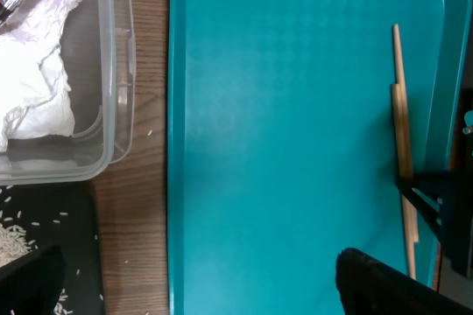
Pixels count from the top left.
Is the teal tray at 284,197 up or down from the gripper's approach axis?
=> Down.
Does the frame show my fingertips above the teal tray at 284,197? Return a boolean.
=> False.
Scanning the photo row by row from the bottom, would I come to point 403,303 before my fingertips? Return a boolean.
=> True.
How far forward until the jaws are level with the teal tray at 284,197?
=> 0.180 m.
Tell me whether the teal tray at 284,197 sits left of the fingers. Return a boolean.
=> False
